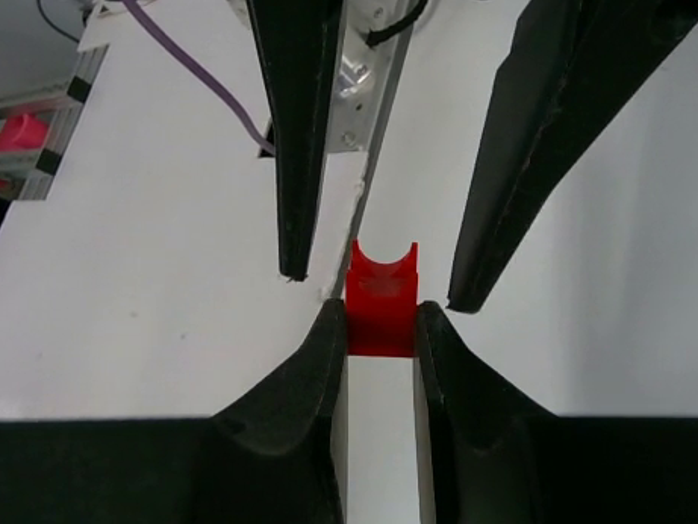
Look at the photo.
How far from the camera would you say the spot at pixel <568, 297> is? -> Around 0.348 m.
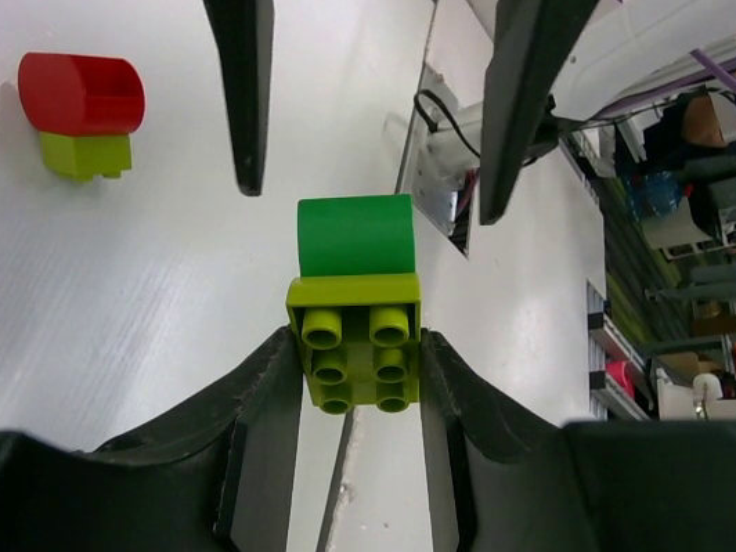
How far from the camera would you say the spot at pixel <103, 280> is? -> Around 0.303 m.
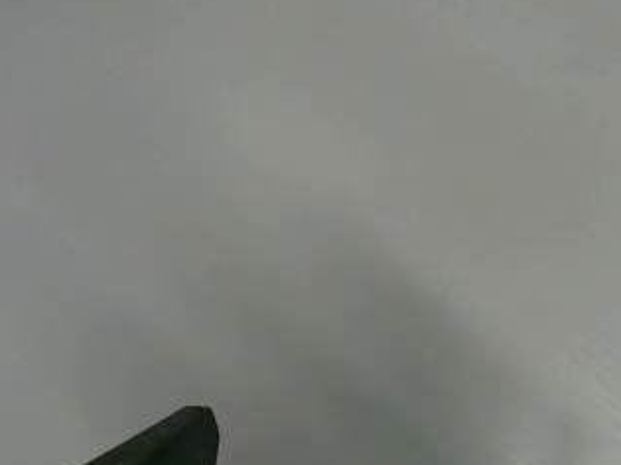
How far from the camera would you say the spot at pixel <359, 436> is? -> Around 0.287 m.
